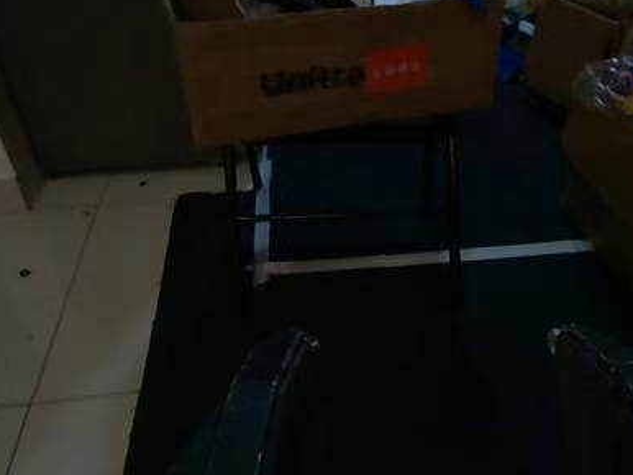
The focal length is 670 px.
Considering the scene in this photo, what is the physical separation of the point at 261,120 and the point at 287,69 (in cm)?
8.0

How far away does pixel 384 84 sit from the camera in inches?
36.41

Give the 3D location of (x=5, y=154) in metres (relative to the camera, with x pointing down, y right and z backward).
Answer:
(-0.171, -0.643, -1.479)

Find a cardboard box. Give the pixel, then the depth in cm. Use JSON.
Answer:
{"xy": [328, 36], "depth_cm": 86.6}

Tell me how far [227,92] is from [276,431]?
841 mm

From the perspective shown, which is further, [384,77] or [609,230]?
[609,230]

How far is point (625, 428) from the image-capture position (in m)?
0.076

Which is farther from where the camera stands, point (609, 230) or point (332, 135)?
point (609, 230)

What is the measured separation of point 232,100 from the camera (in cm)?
89.3

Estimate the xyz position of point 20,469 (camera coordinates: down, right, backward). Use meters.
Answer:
(0.342, -0.433, -1.022)

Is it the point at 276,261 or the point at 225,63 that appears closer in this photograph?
the point at 225,63

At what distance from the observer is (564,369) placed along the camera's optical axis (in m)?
0.114

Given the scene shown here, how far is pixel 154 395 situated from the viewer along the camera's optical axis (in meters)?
1.092

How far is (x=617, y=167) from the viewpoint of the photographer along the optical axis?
1114 mm

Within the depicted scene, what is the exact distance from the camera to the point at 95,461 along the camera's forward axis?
40.18 inches

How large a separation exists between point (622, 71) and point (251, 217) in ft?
2.415

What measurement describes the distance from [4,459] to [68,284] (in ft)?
1.241

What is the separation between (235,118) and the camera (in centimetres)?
91.2
